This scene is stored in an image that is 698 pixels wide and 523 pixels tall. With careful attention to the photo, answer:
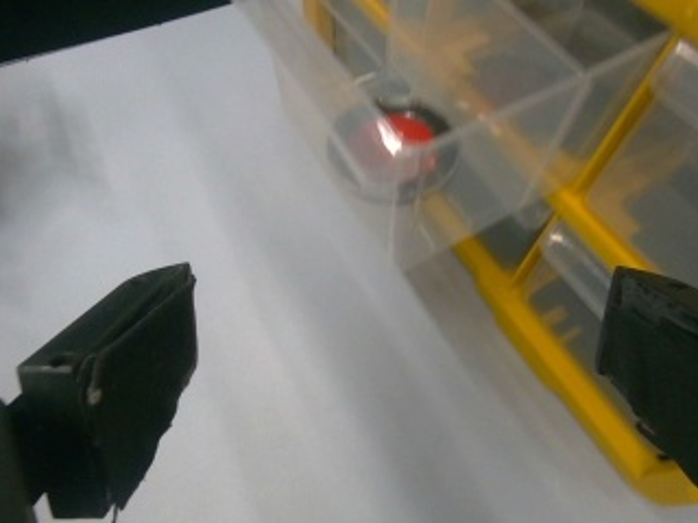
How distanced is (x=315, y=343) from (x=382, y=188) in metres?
0.184

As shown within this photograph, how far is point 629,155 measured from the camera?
184mm

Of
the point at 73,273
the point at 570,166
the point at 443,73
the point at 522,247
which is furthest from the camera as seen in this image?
the point at 73,273

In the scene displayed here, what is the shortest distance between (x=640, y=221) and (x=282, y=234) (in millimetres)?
230

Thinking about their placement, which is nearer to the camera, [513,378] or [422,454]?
[422,454]

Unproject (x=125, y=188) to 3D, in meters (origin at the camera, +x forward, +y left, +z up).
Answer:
(0.369, 0.174, 0.057)

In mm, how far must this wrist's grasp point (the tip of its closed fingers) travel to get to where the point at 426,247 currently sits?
83

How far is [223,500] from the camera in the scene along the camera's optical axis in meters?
0.261

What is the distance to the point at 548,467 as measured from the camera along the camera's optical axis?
10.72 inches

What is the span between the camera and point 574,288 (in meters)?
0.227

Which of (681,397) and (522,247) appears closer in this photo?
(681,397)

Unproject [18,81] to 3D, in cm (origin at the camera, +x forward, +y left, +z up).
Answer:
(42.7, 30.0, 16.4)

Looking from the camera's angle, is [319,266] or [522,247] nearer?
[522,247]

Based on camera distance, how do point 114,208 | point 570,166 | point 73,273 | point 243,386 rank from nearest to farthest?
point 570,166
point 243,386
point 73,273
point 114,208

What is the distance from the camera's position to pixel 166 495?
10.31 inches

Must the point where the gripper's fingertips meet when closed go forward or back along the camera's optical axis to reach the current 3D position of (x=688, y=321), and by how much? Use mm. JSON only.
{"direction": "back", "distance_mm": 43}

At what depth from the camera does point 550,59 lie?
0.539 feet

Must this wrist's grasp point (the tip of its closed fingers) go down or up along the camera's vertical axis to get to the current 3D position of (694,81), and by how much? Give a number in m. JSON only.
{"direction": "up", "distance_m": 0.063}

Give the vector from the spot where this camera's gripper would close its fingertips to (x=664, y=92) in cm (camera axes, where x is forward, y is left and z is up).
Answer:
(4.3, -9.5, 6.2)

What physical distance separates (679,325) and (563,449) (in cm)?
24.3

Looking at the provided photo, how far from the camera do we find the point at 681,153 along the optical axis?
0.165 metres

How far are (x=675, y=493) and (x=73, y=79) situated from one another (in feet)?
1.758

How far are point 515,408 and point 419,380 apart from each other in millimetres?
60

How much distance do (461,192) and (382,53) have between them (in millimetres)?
176

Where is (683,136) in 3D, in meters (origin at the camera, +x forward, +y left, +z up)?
(0.162, -0.115, 0.043)

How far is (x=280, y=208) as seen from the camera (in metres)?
0.362

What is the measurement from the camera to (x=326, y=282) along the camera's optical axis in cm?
33.1
